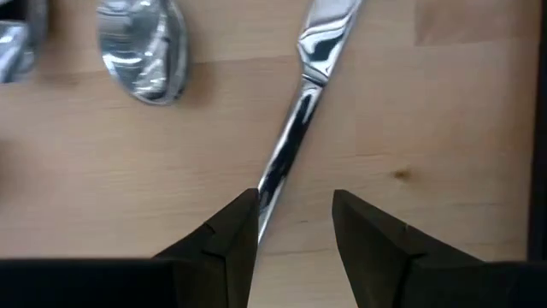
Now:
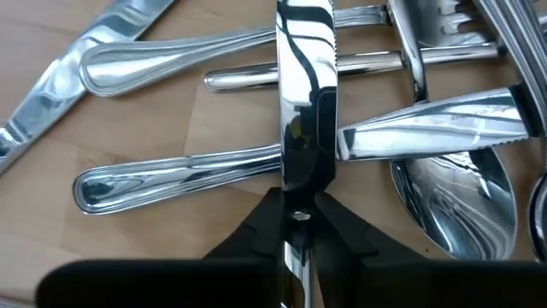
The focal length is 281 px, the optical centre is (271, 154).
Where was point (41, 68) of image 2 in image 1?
out of view
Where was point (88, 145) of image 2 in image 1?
out of view
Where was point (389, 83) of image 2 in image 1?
out of view
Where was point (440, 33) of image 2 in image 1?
out of view
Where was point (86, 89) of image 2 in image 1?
out of view
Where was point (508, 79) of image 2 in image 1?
out of view
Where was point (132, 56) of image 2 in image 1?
out of view
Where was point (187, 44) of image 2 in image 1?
out of view
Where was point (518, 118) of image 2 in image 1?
out of view
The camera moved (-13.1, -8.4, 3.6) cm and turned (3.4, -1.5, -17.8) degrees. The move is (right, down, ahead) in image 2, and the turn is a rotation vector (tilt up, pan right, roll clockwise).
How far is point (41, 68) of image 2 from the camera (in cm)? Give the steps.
In image 1: out of view, so can't triangulate
Depth ≈ 11.5 cm
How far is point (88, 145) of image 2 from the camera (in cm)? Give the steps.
In image 1: out of view, so can't triangulate
Depth ≈ 11.4 cm
